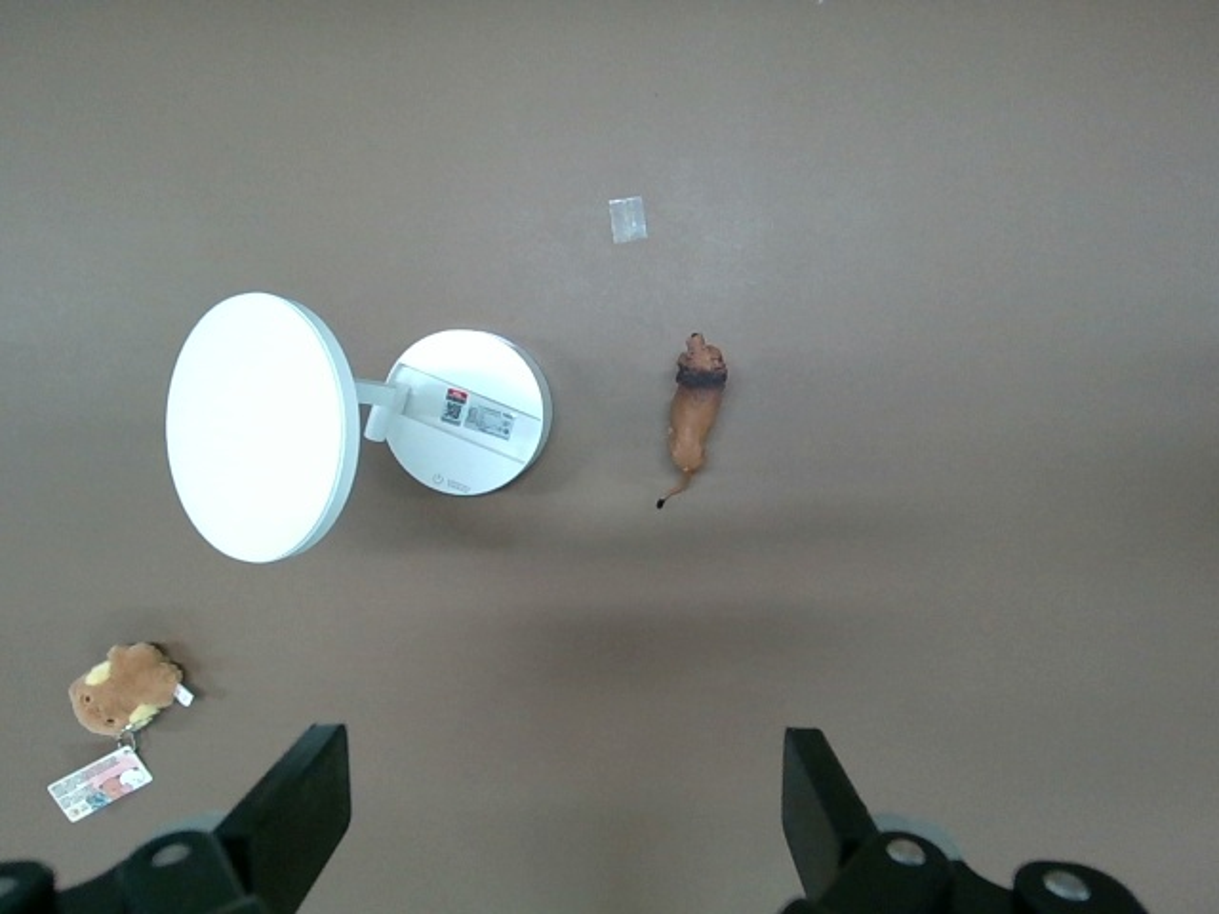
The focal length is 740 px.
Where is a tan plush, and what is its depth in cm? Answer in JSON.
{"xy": [126, 688], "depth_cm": 56.6}
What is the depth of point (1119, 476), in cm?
52.2
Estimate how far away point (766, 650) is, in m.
0.558
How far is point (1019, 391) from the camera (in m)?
0.519
